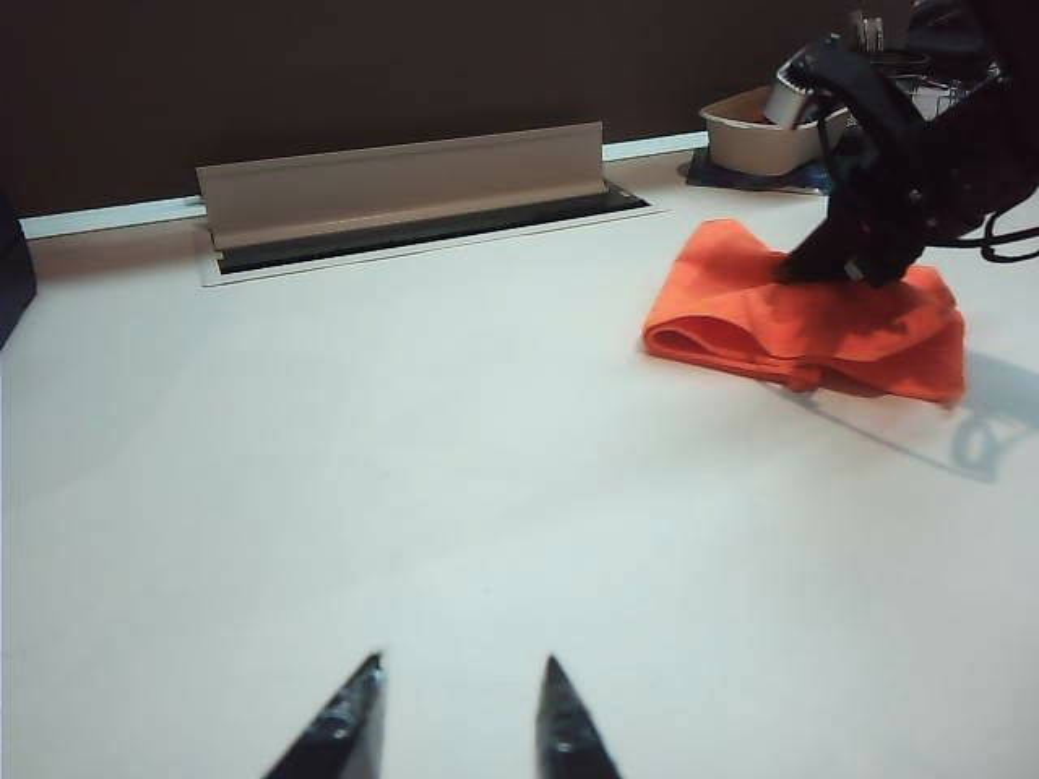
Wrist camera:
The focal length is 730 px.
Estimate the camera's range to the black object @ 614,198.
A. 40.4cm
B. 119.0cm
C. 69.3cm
C.
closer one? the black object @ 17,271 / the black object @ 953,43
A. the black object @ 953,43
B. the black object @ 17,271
B.
